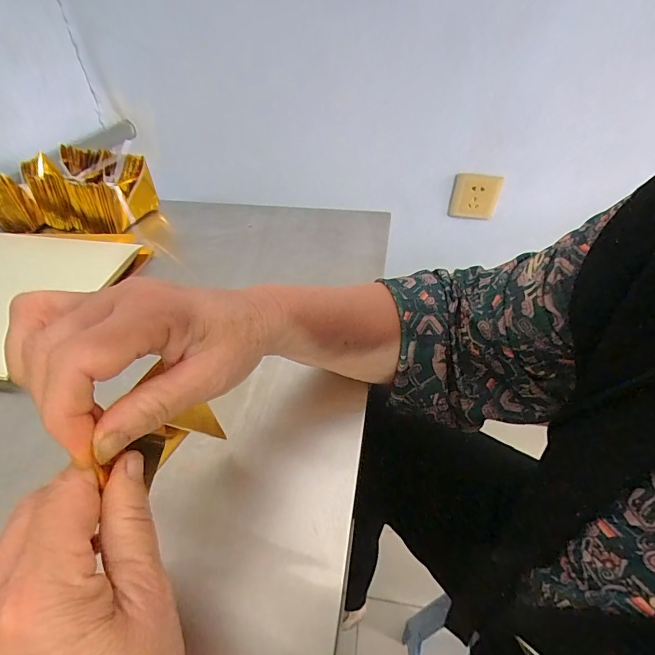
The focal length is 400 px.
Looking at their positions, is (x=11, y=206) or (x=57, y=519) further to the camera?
(x=11, y=206)

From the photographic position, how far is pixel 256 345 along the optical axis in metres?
0.22

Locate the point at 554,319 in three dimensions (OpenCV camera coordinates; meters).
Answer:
(0.155, -0.005, 0.273)

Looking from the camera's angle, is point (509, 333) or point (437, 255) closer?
point (509, 333)

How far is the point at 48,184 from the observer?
0.50 meters

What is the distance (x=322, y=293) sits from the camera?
0.28 meters

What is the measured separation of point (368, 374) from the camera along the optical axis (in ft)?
1.06

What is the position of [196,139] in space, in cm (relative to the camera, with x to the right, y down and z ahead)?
(-34.2, -49.2, 104.0)

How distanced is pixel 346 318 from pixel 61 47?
771 millimetres

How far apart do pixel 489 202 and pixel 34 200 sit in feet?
2.50

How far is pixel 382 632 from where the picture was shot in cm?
81.3

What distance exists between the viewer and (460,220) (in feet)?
2.67

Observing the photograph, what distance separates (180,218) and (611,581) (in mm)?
593

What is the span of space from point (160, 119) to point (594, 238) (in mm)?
981

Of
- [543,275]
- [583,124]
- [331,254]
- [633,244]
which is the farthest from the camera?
[583,124]

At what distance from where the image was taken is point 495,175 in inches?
29.20

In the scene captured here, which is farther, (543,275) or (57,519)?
(543,275)

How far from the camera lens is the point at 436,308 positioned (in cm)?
32.7

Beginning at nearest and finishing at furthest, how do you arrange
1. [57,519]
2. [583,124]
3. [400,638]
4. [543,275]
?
[57,519], [543,275], [583,124], [400,638]

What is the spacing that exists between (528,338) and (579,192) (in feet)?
2.13

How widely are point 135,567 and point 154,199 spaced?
525mm

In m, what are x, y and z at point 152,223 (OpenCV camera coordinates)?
(-0.250, -0.149, 0.570)

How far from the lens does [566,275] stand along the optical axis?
0.27m
